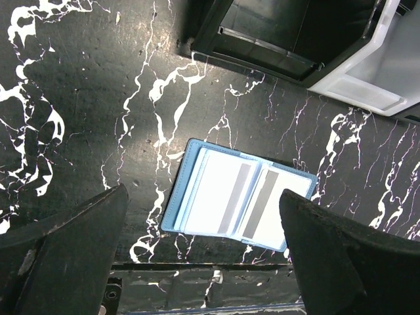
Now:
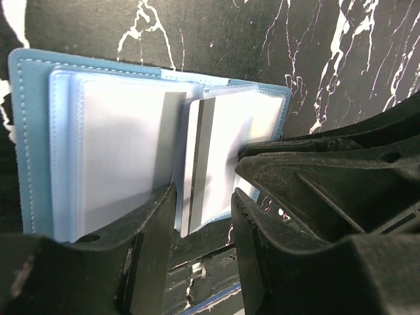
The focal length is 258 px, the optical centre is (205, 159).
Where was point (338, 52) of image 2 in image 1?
[332, 152]
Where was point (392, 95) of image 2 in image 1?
[388, 190]
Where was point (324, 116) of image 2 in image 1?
[323, 191]
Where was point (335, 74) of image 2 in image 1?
[331, 165]
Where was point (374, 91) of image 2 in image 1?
[368, 183]
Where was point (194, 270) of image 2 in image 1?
[215, 275]
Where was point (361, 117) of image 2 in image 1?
[357, 200]
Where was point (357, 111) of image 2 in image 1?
[354, 195]
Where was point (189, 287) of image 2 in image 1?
[208, 288]
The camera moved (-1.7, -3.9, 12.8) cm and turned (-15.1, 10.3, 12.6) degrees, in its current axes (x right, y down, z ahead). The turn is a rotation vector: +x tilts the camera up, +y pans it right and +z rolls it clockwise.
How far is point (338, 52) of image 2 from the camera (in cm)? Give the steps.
In image 1: (332, 152)
Lens distortion: small
With the camera's turn undone = (332, 152) rotated by (15.1, -10.3, -12.6) degrees = (272, 62)
Parallax in x = 272 − 338 = -66 px
Pixels from centre = 272 − 205 = 67 px
Depth = (focal length × move right − pixels from centre × move ahead) ÷ parallax = (258 × (-1.7) − 67 × 12.8) ÷ (-66) = (-438.6 − 857.6) ÷ (-66) = -1296.2 ÷ (-66) = 19.6 cm
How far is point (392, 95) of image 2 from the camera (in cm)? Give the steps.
In image 1: (388, 190)
Lens distortion: small
With the camera's turn undone = (388, 190) rotated by (15.1, -10.3, -12.6) degrees = (324, 89)
Parallax in x = 324 − 392 = -68 px
Pixels from centre = 324 − 205 = 119 px
Depth = (focal length × move right − pixels from centre × move ahead) ÷ parallax = (258 × (-1.7) − 119 × 12.8) ÷ (-68) = (-438.6 − 1523.2) ÷ (-68) = -1961.8 ÷ (-68) = 28.8 cm
